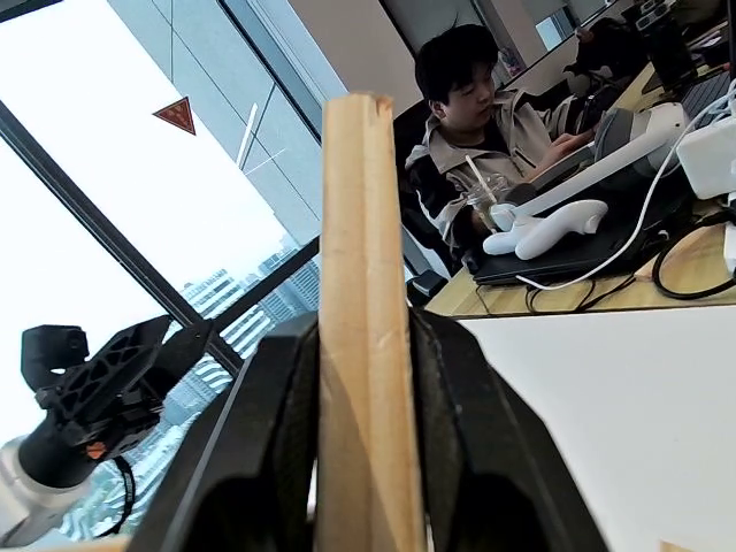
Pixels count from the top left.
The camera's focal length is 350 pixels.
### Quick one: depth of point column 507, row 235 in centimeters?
Estimated at 62.0 centimetres.

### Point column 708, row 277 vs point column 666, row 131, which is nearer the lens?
Point column 708, row 277.

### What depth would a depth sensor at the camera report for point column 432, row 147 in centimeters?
108.9 centimetres from the camera.

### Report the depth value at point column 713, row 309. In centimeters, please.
It's about 31.1 centimetres away.

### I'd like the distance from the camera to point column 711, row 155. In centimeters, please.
It's roughly 38.3 centimetres from the lens.

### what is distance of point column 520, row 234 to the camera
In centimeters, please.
Point column 520, row 234 sits about 58.7 centimetres away.

